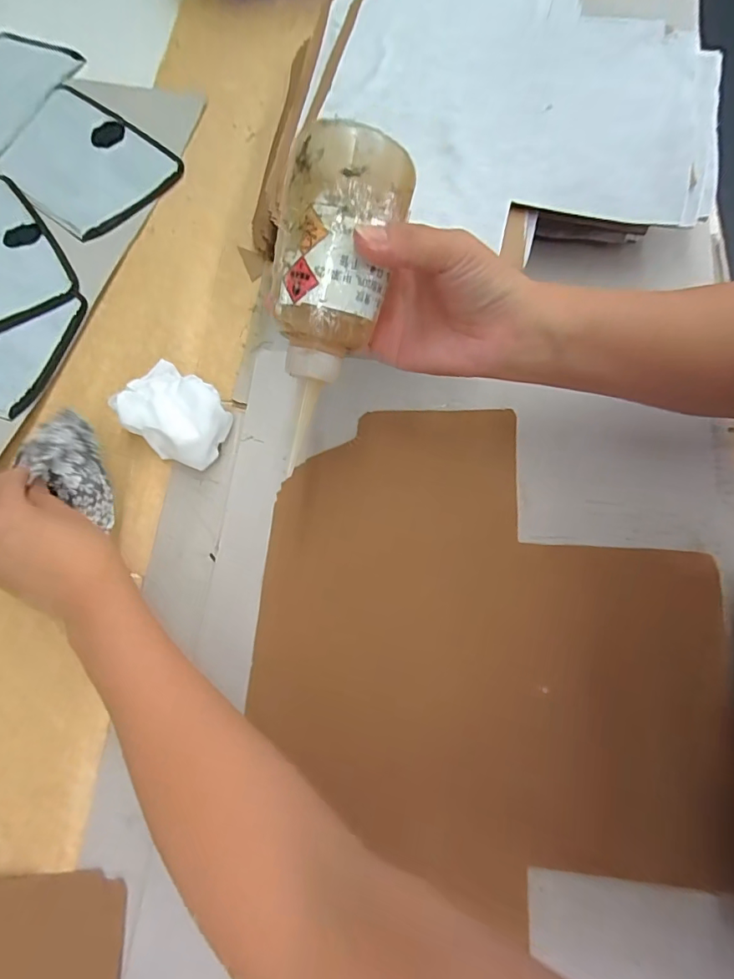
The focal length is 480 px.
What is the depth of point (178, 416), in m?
0.36
